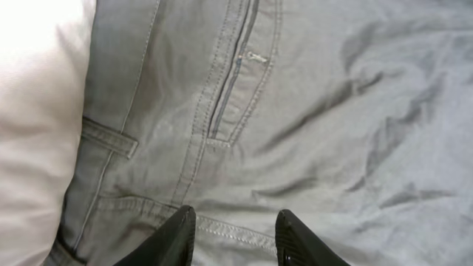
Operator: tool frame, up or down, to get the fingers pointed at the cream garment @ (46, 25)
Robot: up
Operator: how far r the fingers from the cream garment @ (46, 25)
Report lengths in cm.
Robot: 12.8 centimetres
